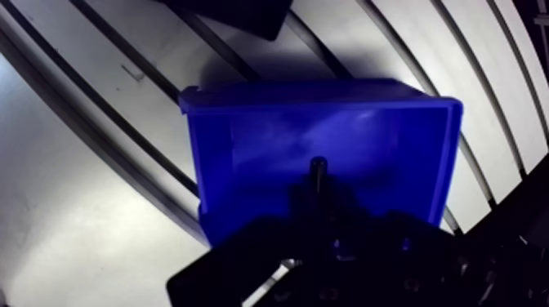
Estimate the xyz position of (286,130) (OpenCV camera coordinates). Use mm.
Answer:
(18, -20, 237)

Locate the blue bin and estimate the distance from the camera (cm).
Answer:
(245, 163), 24.8 cm

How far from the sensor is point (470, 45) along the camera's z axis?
0.20 m

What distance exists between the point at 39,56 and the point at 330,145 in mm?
263

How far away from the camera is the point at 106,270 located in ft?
0.95

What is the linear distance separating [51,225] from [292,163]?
0.26 m

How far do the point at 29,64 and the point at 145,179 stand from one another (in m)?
0.15

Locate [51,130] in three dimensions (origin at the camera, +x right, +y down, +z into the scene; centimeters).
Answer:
(-18.2, -2.3, 22.6)

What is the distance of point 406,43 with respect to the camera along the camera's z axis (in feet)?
0.69

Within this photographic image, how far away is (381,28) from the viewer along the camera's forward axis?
0.697 ft

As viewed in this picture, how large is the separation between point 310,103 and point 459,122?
0.09 meters

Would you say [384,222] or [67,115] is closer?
[384,222]

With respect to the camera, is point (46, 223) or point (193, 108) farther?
point (46, 223)

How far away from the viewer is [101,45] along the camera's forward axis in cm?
21.1

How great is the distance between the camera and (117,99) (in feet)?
0.75

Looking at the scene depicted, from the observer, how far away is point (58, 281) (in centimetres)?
30.3

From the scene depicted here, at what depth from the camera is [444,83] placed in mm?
219

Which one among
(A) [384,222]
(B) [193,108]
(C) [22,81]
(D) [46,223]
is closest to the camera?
(A) [384,222]
